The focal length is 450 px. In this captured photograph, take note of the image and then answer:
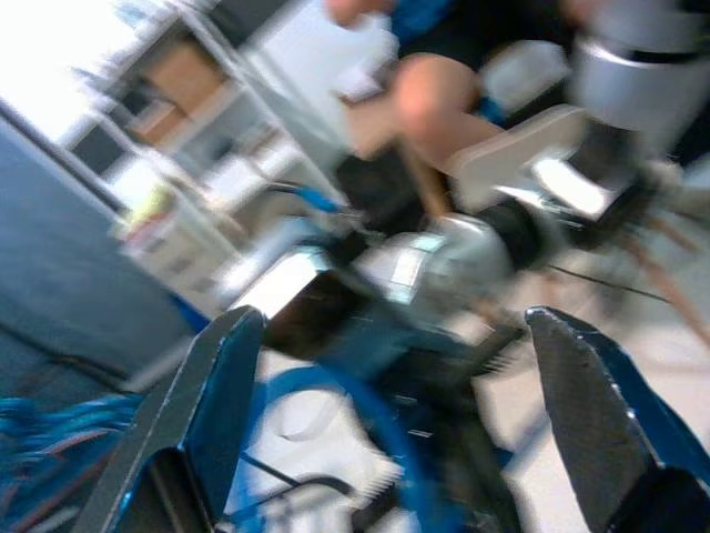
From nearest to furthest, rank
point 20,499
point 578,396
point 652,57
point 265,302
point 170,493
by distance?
point 170,493
point 578,396
point 265,302
point 652,57
point 20,499

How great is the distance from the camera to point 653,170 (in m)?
0.290

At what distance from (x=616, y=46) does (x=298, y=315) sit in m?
0.244

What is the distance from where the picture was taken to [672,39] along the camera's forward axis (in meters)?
0.238

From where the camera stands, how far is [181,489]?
2.66 inches

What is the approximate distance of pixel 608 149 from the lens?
0.933 feet

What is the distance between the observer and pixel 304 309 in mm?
150

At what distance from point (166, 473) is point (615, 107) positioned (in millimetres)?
304

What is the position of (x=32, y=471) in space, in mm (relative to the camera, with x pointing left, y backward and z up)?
(643, -882, -408)

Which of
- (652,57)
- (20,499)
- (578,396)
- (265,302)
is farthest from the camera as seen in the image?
(20,499)

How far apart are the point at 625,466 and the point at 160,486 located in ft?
0.234

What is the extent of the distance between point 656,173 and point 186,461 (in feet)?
1.075

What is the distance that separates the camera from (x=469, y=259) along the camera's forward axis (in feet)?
0.954

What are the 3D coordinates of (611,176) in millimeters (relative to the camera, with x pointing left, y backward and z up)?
(-164, -287, 58)

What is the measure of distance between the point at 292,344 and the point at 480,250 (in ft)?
0.590

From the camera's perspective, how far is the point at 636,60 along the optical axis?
0.253 meters

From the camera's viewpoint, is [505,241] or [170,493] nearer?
[170,493]

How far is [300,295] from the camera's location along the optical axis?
149mm

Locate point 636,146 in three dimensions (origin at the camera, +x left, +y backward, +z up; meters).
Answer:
(-0.175, -0.280, 0.075)

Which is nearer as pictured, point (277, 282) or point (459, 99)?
point (277, 282)

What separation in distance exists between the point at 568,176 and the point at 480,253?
0.268ft

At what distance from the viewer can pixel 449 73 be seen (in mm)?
910

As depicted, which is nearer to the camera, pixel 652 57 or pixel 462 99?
pixel 652 57
